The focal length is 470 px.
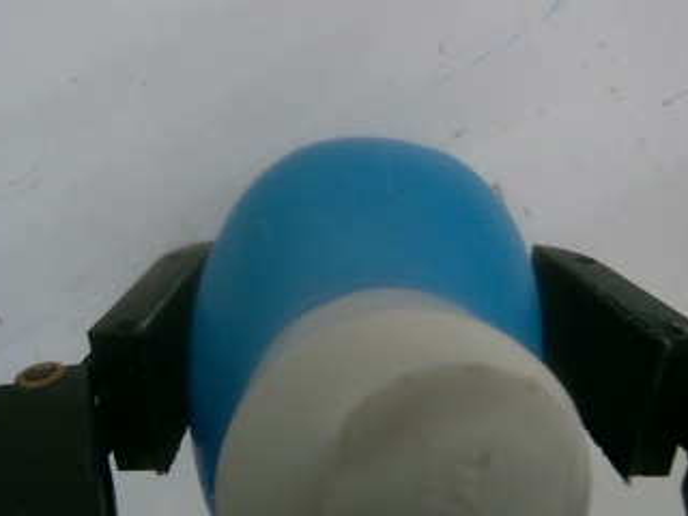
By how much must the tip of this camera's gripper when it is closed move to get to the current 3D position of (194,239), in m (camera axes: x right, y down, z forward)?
(-0.077, -0.016, 0.106)

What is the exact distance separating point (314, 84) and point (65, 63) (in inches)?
4.49

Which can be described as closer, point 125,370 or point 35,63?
point 125,370

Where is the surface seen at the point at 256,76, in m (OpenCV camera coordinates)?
(-0.040, -0.084, 0.214)

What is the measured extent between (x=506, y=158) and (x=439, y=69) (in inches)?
2.07

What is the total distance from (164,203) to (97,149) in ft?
0.128

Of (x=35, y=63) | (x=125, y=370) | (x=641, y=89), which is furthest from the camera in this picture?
(x=641, y=89)

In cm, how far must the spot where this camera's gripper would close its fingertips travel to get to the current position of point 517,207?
14.4

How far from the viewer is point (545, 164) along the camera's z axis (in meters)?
0.229

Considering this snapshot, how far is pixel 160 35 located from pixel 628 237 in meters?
0.245

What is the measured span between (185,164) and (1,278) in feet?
0.341

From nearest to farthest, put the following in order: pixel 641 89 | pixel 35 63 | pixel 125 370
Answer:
pixel 125 370 < pixel 35 63 < pixel 641 89

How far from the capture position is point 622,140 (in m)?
0.230

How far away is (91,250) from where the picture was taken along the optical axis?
0.217 meters

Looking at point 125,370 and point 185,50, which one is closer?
point 125,370

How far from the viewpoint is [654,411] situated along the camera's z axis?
7.2cm

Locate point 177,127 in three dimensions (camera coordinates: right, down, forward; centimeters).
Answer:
(-7.7, -6.0, 21.4)

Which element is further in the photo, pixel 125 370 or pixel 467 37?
pixel 467 37

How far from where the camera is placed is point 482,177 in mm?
227

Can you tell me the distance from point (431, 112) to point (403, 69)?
0.024m

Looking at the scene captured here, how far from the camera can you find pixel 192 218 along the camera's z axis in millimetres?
218

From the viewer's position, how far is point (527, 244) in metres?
0.232

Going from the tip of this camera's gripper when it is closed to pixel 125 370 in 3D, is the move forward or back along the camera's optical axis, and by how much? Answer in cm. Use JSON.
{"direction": "back", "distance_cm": 4.6}

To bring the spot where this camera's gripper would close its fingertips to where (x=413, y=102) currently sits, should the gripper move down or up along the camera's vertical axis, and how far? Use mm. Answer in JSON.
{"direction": "up", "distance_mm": 81}

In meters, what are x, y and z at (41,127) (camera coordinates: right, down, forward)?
(-0.139, -0.060, 0.209)

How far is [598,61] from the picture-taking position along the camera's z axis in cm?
22.5

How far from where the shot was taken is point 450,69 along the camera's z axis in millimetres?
220
